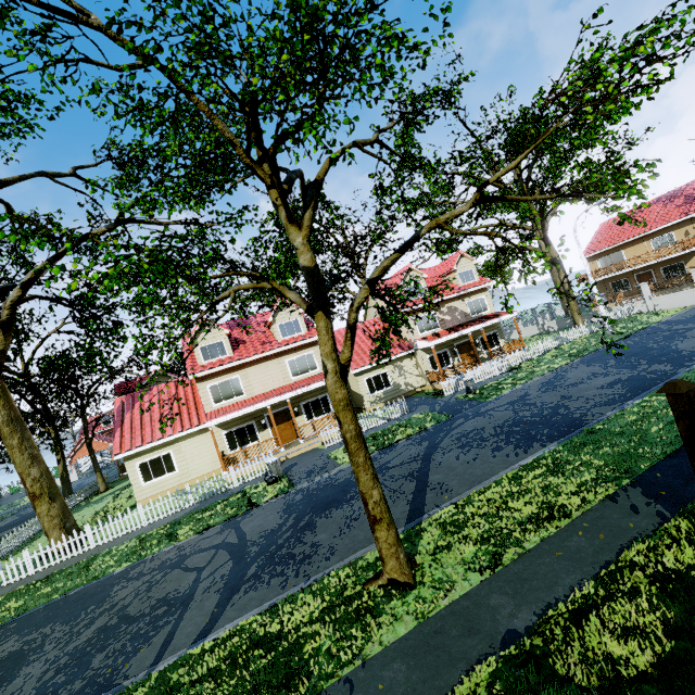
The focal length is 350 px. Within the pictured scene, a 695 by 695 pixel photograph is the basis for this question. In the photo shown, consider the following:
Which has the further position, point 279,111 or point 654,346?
point 654,346

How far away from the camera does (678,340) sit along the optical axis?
685 inches

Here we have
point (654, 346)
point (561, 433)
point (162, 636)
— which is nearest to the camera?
point (162, 636)

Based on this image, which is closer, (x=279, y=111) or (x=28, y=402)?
(x=279, y=111)

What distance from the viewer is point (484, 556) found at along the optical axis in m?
6.71

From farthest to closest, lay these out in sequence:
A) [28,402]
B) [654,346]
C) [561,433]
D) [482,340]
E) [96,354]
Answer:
[28,402]
[482,340]
[96,354]
[654,346]
[561,433]

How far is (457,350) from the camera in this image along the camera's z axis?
27.0 m

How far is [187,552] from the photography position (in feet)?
39.4

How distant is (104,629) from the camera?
891 cm

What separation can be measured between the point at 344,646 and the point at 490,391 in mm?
16306

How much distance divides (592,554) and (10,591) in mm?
20146

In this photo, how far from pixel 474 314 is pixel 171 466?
24024mm

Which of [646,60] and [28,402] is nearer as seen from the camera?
[646,60]

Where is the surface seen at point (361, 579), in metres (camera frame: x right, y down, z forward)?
(0.29, 4.93, 7.39)

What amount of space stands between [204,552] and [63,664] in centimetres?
397

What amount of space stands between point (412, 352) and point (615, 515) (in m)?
20.4

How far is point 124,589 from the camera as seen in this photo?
1082cm

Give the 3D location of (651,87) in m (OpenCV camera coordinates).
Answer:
(5.06, -4.33, 5.79)

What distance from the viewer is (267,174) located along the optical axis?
761 centimetres

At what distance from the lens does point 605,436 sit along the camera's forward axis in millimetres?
10031

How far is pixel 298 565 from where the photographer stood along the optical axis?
29.0 feet

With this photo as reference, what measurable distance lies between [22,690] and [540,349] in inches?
1177

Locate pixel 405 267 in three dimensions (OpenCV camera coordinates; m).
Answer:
(4.40, -6.04, 26.30)
